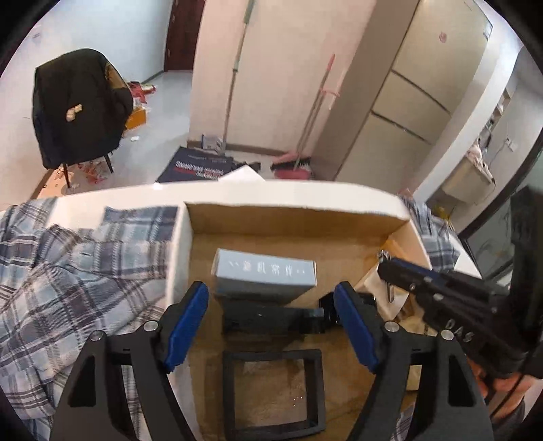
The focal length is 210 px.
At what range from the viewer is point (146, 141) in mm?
1365

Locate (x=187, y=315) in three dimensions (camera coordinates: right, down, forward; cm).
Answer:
(-3.8, 3.9, 8.4)

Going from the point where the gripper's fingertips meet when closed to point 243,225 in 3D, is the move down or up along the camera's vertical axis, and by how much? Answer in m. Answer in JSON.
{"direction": "up", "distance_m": 0.038}

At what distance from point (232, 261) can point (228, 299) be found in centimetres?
4.1

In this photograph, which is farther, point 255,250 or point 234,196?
point 234,196

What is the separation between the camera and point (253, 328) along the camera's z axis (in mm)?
124

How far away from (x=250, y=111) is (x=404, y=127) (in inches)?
37.36

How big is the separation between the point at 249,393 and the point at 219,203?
14.3 centimetres

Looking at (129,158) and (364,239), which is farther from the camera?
(129,158)

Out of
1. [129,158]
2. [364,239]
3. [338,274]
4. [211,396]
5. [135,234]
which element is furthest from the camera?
[129,158]

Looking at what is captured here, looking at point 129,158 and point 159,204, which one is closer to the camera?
point 159,204

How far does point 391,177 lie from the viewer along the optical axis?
1.146 m

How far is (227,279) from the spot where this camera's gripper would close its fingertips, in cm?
2.9

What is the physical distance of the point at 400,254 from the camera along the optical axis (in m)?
0.183

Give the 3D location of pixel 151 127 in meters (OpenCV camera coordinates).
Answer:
(-1.082, -0.917, 1.498)

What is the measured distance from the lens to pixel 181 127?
1571mm

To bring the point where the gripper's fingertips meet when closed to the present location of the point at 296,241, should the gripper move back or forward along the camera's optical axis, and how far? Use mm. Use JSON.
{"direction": "forward", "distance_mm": 66}

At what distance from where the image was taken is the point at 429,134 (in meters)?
0.849

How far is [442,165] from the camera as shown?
1101 mm

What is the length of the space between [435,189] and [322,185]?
1674 mm

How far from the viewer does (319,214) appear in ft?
0.586

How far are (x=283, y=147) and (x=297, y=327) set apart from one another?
1.516 m

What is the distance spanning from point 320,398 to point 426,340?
9.4cm

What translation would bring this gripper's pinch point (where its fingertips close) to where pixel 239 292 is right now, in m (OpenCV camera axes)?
(-0.021, 0.008, 0.004)

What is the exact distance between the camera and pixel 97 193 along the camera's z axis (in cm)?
18.0

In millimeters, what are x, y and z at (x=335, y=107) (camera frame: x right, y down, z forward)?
(426, -804, 1167)

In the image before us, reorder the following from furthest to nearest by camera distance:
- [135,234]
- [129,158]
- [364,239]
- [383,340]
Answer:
[129,158] → [364,239] → [135,234] → [383,340]
